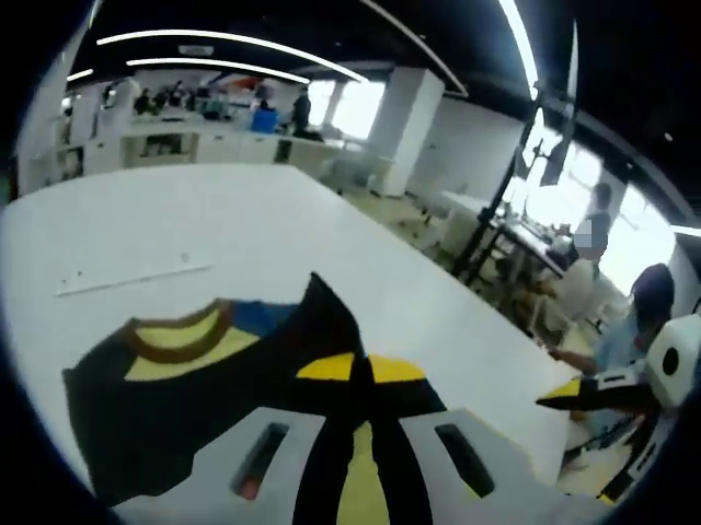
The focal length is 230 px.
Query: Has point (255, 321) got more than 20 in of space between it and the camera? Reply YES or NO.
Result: NO.
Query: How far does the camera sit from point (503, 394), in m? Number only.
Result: 0.243
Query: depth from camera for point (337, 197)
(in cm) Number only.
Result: 72.6
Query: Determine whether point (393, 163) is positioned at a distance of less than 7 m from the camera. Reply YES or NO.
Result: YES.
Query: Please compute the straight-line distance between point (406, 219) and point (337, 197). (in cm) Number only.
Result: 277.5
